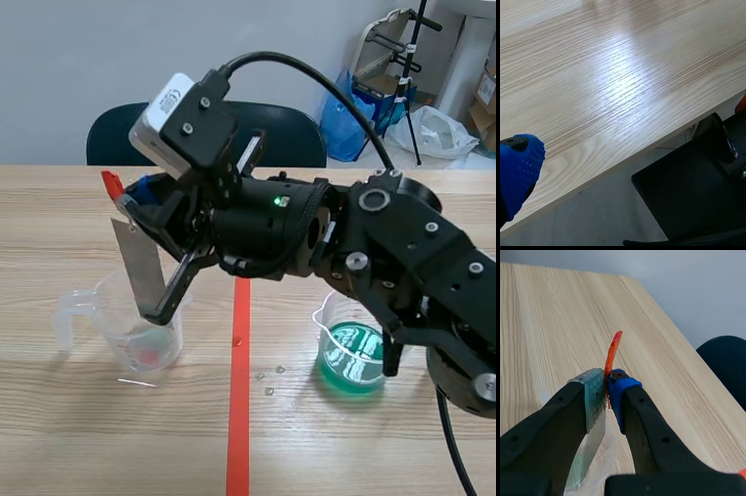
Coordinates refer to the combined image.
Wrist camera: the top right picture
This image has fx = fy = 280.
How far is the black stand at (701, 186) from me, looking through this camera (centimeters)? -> 47.6 cm.
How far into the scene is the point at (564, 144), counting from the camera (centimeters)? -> 26.3 cm.
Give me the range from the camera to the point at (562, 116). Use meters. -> 0.277 m.
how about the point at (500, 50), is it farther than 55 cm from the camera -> No.
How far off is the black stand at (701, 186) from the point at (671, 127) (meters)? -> 0.247 m.
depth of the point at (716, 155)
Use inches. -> 19.5 in.
